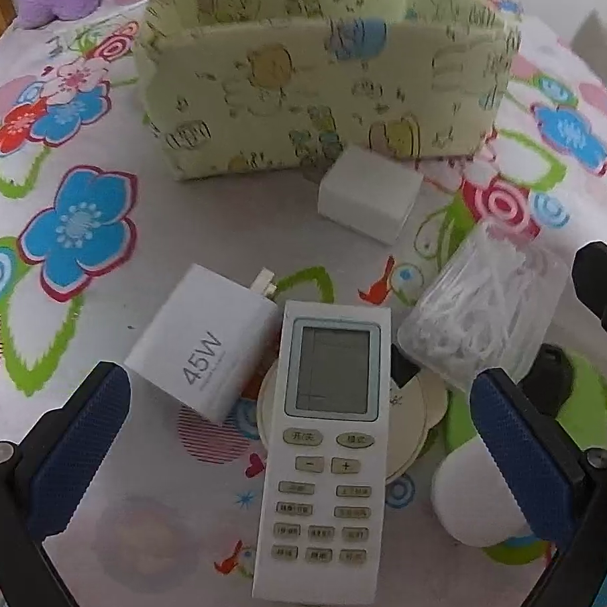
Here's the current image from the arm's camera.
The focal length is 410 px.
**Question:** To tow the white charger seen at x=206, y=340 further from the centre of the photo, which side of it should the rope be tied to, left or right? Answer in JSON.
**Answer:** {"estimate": "left"}

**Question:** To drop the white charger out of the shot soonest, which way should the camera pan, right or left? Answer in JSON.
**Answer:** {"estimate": "right"}

